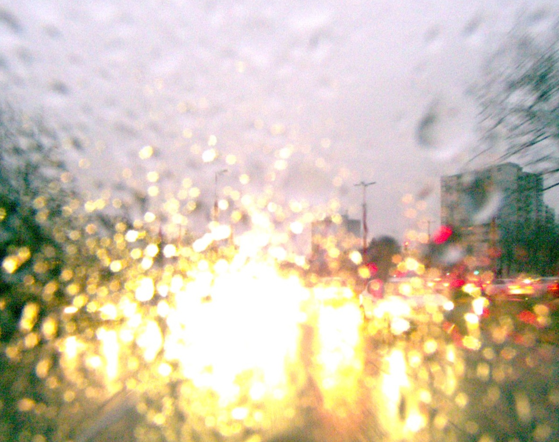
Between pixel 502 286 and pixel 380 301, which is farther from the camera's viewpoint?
pixel 502 286

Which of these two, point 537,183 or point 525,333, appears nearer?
point 525,333

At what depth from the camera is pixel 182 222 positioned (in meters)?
63.5

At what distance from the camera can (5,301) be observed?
1917 cm

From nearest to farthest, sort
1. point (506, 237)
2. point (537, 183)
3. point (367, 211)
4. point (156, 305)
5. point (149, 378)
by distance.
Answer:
point (149, 378), point (537, 183), point (156, 305), point (367, 211), point (506, 237)

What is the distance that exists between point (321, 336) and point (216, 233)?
105ft

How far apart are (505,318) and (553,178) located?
5.91 m

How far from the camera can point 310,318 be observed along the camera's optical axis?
17.4 metres

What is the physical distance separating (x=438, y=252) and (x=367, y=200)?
52.9 ft

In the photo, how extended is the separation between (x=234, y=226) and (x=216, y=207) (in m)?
23.1

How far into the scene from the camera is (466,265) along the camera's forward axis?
194 feet

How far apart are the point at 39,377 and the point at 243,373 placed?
3.82 metres

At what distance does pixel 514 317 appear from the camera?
16.3 m

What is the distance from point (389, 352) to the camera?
11878 millimetres

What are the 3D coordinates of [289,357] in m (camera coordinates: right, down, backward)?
(0.19, 2.91, -8.81)

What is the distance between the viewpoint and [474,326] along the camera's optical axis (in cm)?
1224

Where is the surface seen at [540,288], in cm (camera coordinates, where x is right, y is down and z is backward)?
(1956, 520, -3278)

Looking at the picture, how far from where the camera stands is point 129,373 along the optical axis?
767 cm

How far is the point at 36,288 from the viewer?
25409 millimetres

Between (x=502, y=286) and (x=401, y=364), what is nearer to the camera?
(x=401, y=364)

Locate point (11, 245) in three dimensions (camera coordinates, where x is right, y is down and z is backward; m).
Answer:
(-15.95, 1.51, -24.73)

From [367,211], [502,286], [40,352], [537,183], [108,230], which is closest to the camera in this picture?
[40,352]

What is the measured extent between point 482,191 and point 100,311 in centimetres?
1576
